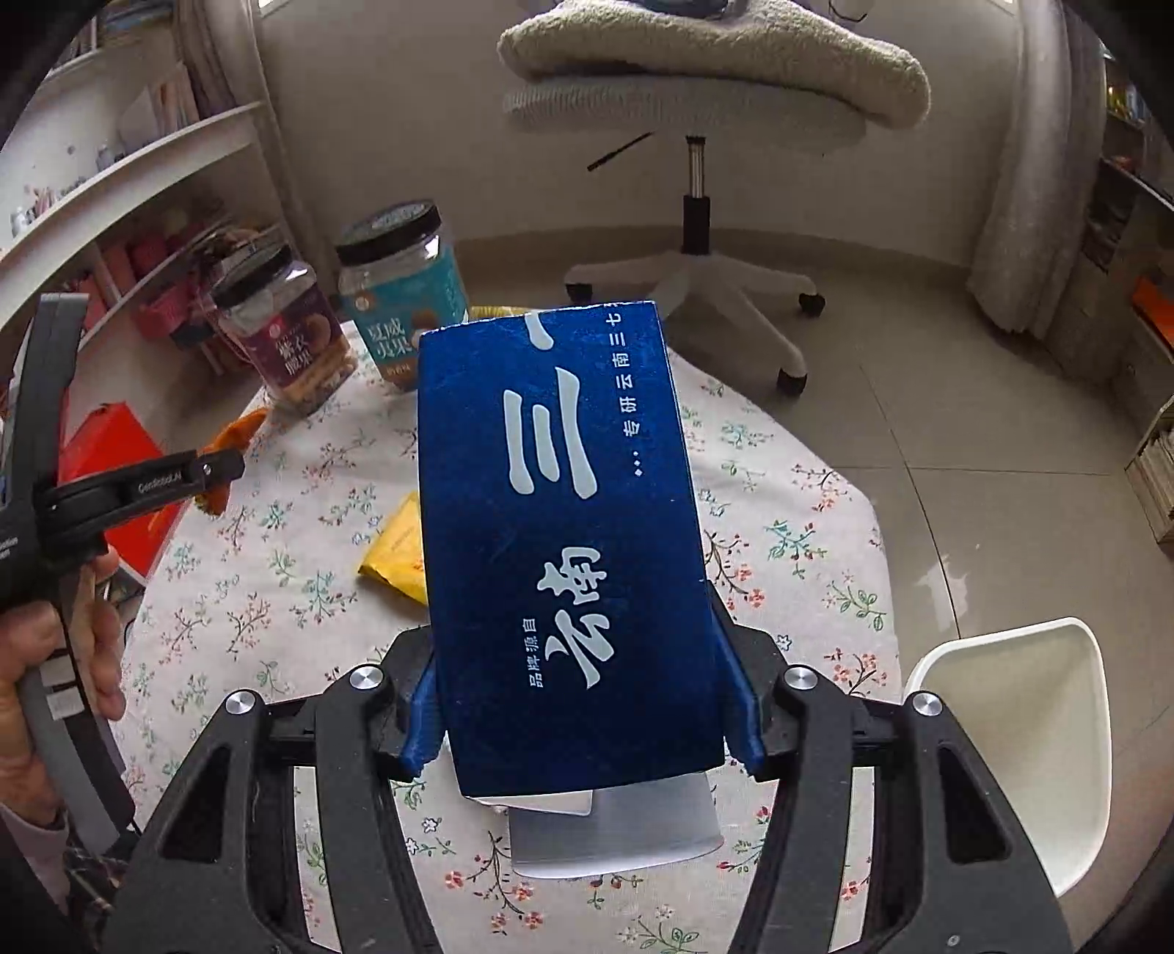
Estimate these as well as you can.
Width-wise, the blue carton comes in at 6 centimetres.
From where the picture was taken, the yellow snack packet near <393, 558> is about 27 centimetres away.
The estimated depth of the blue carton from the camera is 9 centimetres.
